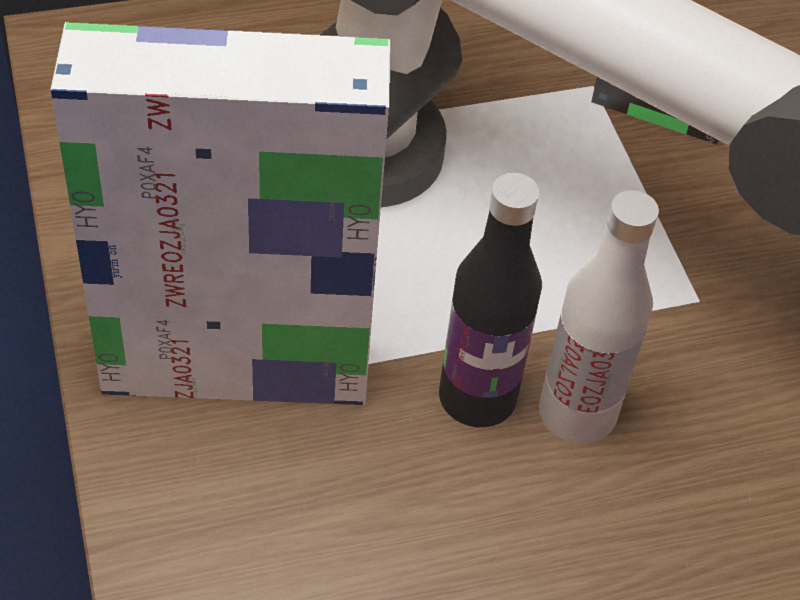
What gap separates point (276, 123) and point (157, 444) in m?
0.311

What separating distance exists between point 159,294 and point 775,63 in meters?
0.439

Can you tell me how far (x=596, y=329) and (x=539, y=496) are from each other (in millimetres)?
148

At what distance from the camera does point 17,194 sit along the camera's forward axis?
244.1 cm

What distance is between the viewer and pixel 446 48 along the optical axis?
1.186m

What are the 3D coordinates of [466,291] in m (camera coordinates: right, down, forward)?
(0.045, -0.006, 1.012)

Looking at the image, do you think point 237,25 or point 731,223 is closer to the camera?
point 731,223

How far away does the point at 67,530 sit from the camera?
2073 mm

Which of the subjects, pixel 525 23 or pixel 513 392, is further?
pixel 513 392

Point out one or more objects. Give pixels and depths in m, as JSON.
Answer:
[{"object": "bottle", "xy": [601, 327], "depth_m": 1.005}]

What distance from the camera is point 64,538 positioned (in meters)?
2.065

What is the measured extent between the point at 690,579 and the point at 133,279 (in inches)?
17.27

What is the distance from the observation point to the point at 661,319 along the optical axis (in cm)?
119.2

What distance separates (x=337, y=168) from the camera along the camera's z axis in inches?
36.10

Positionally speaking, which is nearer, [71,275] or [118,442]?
[118,442]

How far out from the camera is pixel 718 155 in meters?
1.307

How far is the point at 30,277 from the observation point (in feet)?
7.674

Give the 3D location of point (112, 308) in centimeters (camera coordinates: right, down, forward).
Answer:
(-19.8, 0.6, 103.0)
